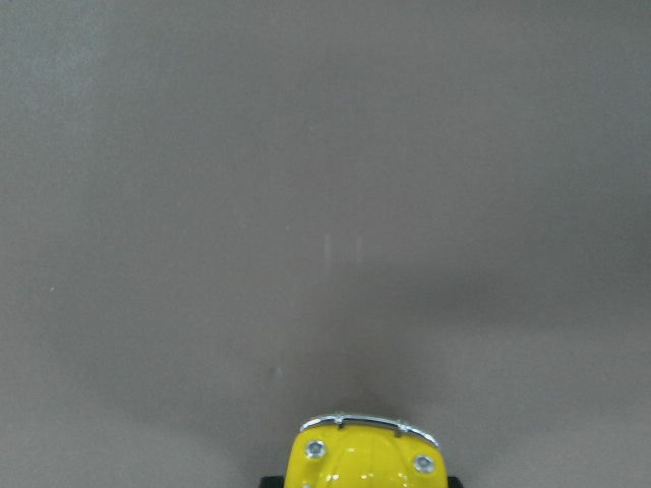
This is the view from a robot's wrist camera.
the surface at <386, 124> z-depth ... 19 centimetres
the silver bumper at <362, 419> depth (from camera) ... 14 centimetres
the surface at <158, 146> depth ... 18 centimetres
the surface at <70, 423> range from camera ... 16 centimetres
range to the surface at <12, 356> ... 16 centimetres
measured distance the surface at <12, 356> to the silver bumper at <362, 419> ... 12 centimetres
